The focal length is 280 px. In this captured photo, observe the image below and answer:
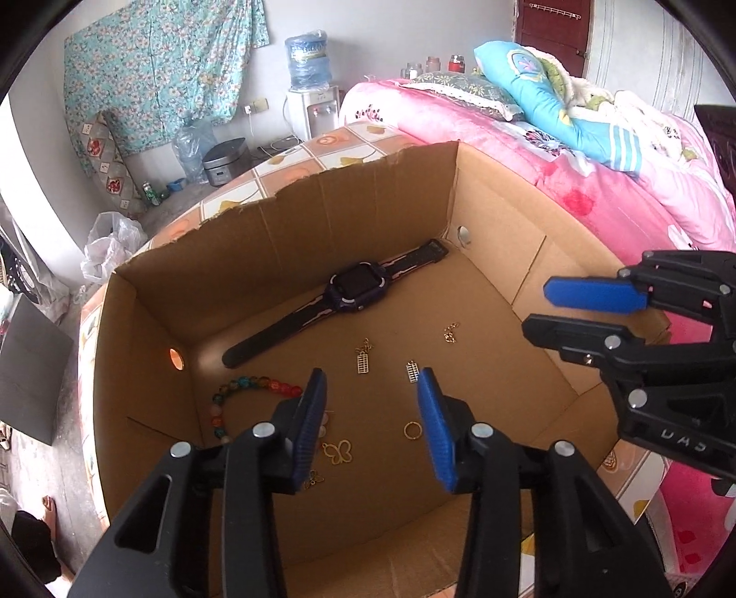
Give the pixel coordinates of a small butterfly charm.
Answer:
[314, 479]

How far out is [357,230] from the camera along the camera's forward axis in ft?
0.767

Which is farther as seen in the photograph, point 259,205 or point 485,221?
point 485,221

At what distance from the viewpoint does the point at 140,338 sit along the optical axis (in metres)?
0.153

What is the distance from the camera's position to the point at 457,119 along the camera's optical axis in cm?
42.2

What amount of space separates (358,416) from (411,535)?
0.094 meters

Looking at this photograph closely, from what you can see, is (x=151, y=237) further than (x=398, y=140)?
Yes

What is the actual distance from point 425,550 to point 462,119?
58.7cm

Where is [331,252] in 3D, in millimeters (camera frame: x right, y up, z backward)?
(-32, 49, -238)

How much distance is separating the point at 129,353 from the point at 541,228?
295 mm

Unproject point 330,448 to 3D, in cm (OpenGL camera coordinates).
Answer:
(-2.7, -9.8, -18.1)

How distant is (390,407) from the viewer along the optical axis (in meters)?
0.197

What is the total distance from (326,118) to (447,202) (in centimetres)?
171.8

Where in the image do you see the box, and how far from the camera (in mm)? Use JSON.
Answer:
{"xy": [322, 221], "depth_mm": 210}

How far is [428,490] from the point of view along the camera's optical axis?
0.160 m

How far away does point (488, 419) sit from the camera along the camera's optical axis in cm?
18.6

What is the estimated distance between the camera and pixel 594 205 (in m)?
0.279

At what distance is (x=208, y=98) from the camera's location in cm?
114.9

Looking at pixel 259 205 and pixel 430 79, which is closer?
pixel 259 205
